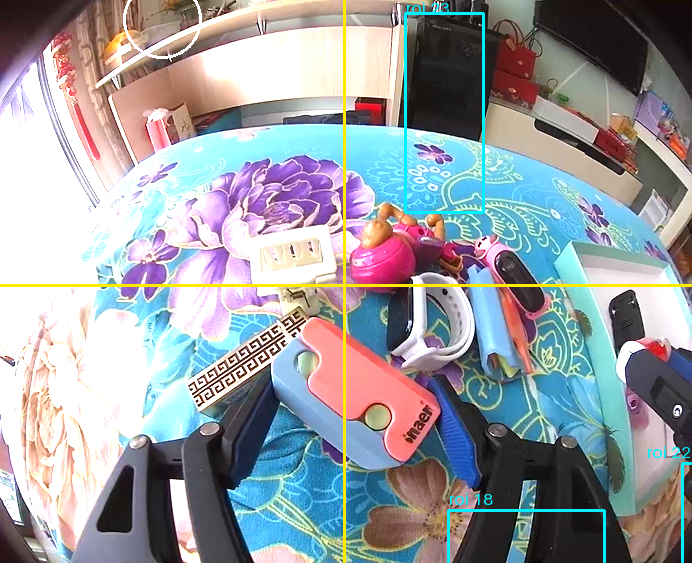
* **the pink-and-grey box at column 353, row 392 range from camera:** 0.100 metres
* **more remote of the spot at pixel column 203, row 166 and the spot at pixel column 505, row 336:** the spot at pixel column 203, row 166
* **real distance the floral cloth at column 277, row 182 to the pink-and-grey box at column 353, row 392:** 0.217 metres
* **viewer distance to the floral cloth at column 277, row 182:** 0.234 metres
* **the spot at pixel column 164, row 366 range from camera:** 0.138 metres
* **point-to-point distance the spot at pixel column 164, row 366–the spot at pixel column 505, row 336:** 0.203 metres
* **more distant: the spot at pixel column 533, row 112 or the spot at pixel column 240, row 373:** the spot at pixel column 533, row 112
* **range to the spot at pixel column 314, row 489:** 0.107 metres
